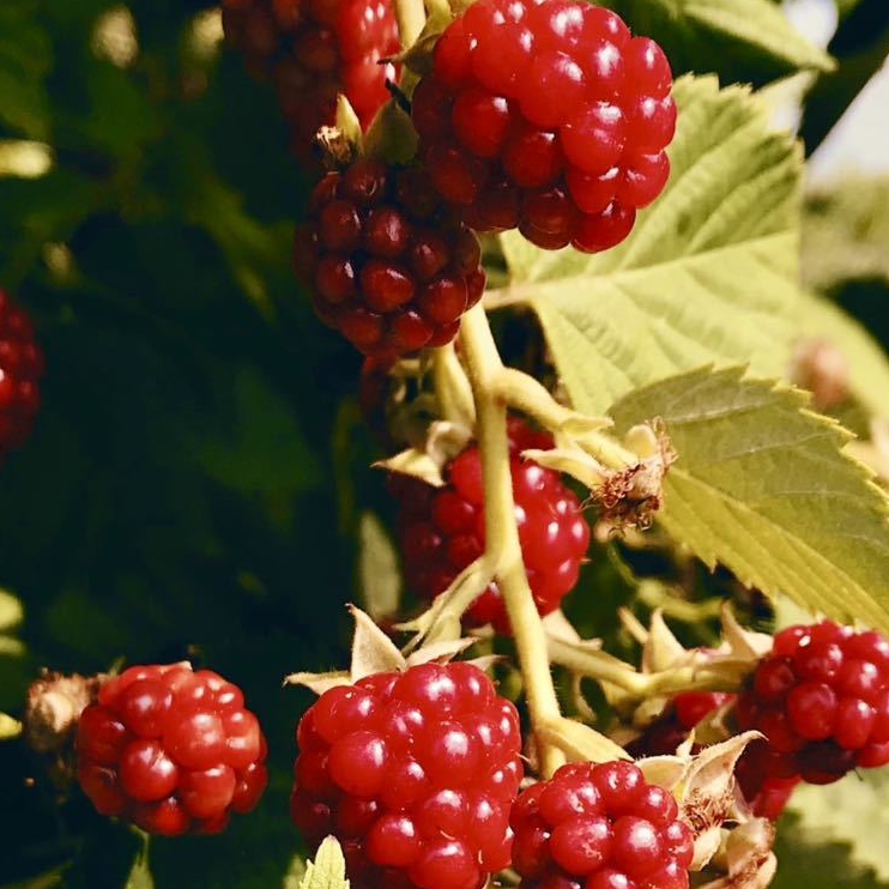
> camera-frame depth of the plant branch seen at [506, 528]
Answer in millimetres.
170 millimetres
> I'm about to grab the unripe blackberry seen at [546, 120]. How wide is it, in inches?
0.8 inches
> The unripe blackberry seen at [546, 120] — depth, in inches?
6.0 inches
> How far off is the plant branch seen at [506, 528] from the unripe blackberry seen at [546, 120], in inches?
1.3 inches
